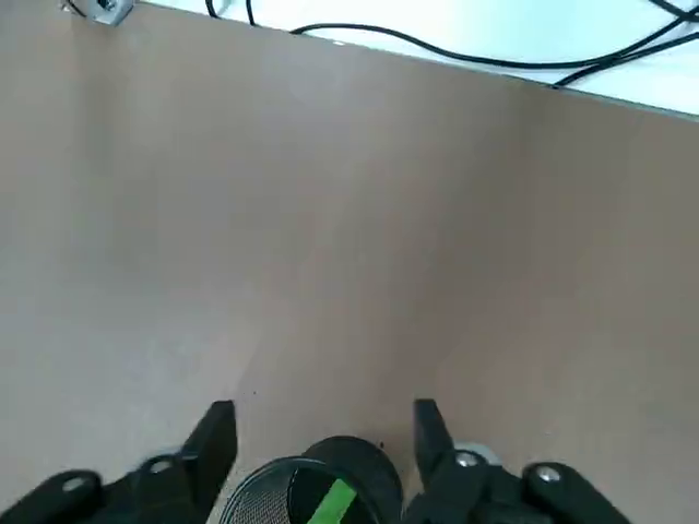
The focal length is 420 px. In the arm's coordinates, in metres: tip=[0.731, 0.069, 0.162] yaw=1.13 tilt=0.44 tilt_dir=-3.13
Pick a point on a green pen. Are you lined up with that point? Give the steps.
Green pen: at (336, 499)
Spot straight below the gripper: (384, 397)
Gap right in the picture ≈ -0.027 m
Gap up in the picture ≈ -0.060 m
Picture right, in the arm's axes = (cos(yaw), sin(yaw)) = (cos(1.13), sin(1.13)) = (0.427, 0.904)
Picture up, in the arm's axes = (-sin(yaw), cos(yaw)) = (-0.904, 0.427)
Move = gap right * picture right + gap up * picture up = -0.027 * (0.427, 0.904) + (-0.060) * (-0.904, 0.427) = (0.043, -0.050) m
Target = tip + move = (0.731, 0.069) + (0.043, -0.050) = (0.774, 0.019) m
Length of the move = sqrt(0.043^2 + (-0.050)^2) = 0.066 m
Lined up (within 0.02 m)? 0.066 >= 0.02, so no
